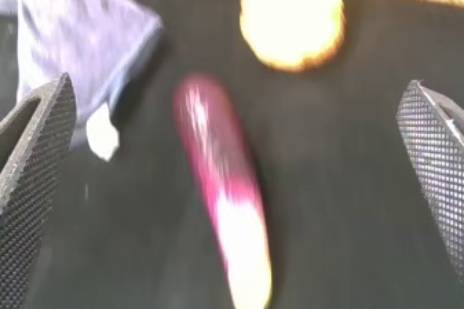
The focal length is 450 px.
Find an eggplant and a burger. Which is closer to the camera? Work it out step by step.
Eggplant: pixel (220, 195), depth ~ 27.9 cm
Burger: pixel (291, 8), depth ~ 31.5 cm
Depths: 27.9 < 31.5
Answer: eggplant
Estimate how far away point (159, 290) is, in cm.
29.0
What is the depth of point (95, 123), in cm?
33.5
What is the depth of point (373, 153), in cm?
30.9
